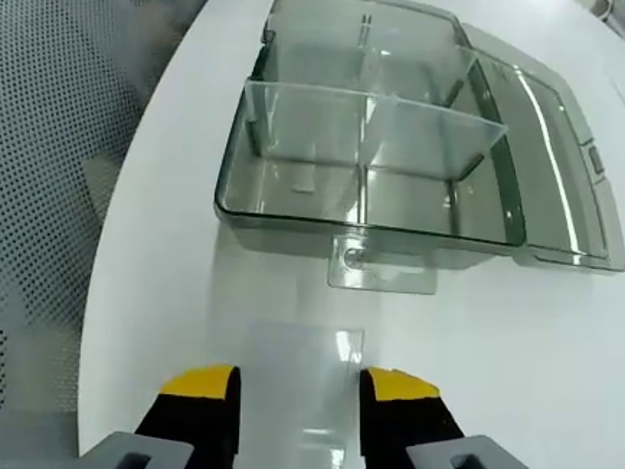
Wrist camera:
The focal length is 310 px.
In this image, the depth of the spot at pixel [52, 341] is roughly 0.111 metres.
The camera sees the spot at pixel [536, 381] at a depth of 0.121 metres.
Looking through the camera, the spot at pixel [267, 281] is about 0.134 metres away.
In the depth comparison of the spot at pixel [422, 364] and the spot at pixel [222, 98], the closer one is the spot at pixel [422, 364].
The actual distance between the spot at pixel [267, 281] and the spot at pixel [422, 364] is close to 0.082 metres.
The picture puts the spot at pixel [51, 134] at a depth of 0.127 metres.
